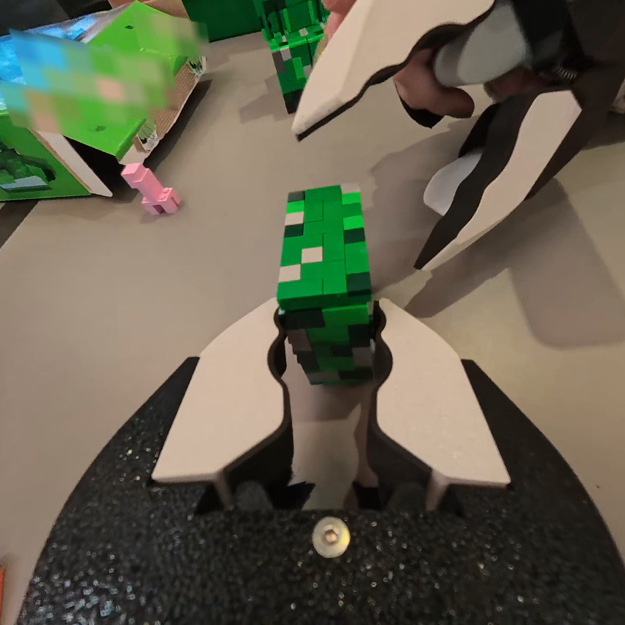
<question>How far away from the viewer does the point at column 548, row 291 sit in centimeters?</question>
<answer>15.8 cm</answer>
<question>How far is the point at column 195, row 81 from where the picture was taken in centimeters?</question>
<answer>35.9 cm</answer>
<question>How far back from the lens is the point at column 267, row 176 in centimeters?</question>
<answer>27.1 cm</answer>
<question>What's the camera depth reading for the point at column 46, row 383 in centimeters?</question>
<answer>20.6 cm</answer>
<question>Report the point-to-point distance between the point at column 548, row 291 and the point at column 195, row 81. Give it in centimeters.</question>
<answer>40.6 cm</answer>
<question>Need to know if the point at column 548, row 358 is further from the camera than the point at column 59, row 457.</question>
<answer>no</answer>
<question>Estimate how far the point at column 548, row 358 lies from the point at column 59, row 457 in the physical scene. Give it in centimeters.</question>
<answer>26.4 cm</answer>
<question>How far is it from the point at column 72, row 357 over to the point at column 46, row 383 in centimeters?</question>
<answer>2.1 cm</answer>
